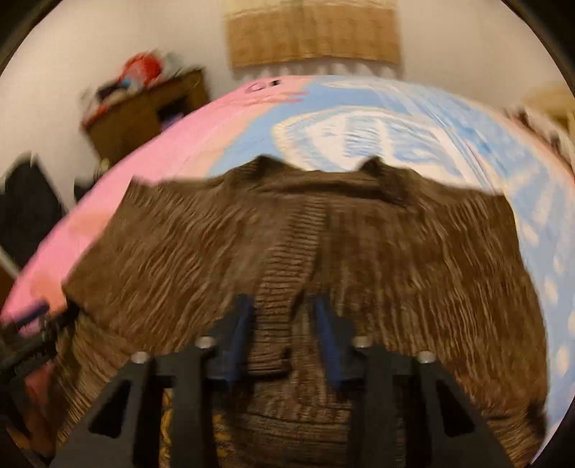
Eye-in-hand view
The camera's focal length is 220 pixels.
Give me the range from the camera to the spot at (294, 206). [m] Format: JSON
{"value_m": 0.164}
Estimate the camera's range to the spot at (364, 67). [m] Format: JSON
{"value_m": 1.301}
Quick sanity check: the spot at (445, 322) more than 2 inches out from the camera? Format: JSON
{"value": true}
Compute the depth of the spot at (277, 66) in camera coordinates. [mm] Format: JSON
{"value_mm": 1479}
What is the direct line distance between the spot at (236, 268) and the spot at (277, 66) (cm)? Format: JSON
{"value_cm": 208.7}
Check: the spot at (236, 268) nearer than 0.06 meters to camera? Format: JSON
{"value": false}
